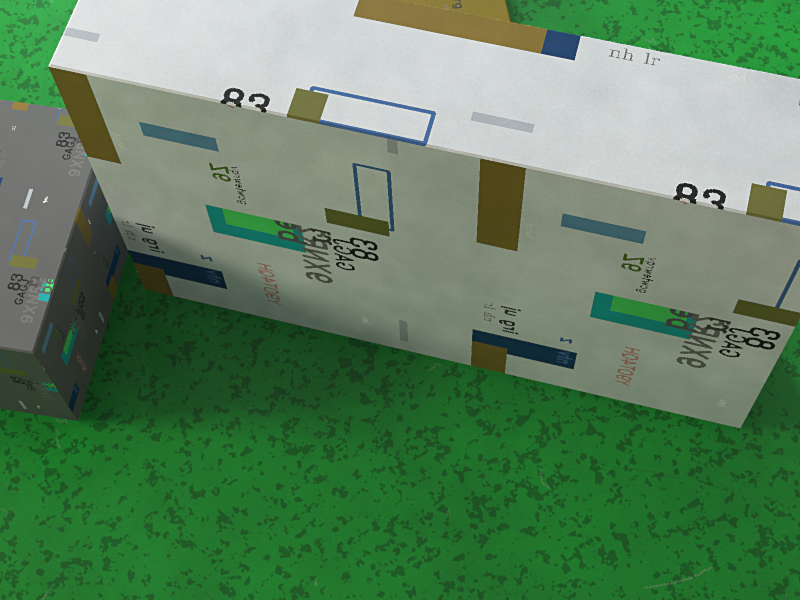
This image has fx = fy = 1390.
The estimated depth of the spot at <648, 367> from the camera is 60.8 cm.
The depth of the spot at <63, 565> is 62.1 cm.
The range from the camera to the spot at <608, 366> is 61.8 cm.
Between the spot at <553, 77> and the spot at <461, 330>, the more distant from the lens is the spot at <461, 330>.
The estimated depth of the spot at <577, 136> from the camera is 49.3 cm.
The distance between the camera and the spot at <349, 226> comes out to 56.3 cm.
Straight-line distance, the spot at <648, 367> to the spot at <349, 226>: 14.9 cm.
